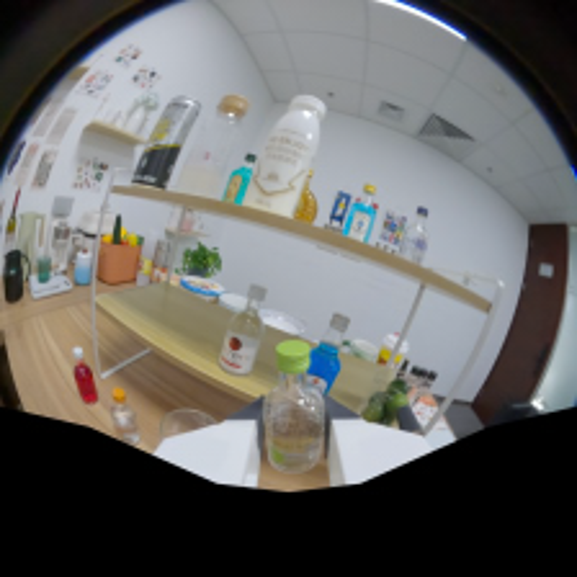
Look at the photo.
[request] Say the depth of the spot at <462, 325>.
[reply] 181.8 cm.
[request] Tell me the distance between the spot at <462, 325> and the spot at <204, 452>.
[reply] 257.6 cm.
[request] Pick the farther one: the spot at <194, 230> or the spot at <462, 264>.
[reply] The spot at <462, 264>.
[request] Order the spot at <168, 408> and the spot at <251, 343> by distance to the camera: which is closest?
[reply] The spot at <251, 343>.
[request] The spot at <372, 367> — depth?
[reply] 35.7 cm.
